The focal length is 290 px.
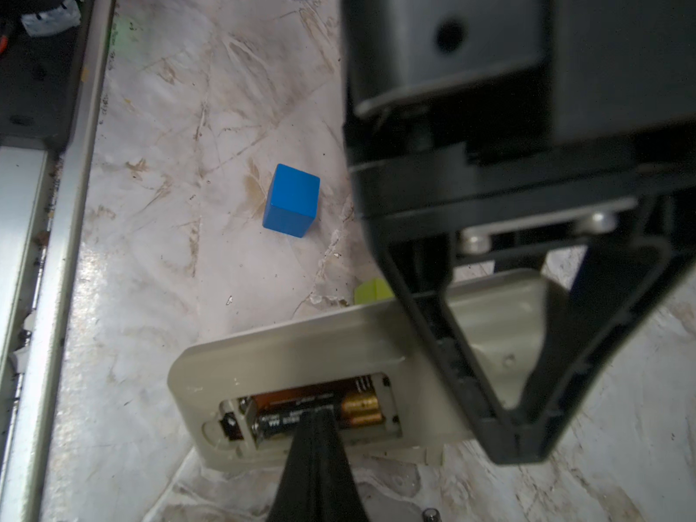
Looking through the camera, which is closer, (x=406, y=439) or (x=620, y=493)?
(x=406, y=439)

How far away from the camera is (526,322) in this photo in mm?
85

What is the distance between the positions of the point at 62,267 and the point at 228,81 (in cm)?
16.9

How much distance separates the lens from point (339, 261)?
8.49 inches

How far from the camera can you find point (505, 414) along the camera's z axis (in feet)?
0.270

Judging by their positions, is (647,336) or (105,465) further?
(647,336)

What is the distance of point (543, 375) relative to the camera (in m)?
0.083

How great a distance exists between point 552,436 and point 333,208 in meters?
0.178

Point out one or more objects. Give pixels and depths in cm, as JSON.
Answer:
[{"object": "remote control", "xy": [289, 357], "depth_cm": 9.0}]

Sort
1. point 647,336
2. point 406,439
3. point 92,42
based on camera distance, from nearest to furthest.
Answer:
point 406,439 < point 92,42 < point 647,336

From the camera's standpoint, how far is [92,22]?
18.9 cm

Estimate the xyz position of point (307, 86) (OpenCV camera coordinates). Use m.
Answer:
(-0.037, -0.146, 0.258)

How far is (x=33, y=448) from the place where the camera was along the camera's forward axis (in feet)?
0.385

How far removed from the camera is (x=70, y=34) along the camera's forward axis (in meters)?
0.171

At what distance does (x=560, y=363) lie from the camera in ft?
0.258

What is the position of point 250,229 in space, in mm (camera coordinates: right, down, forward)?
(-67, -20, 194)

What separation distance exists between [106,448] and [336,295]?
14.5 centimetres

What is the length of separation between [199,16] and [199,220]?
17.7cm
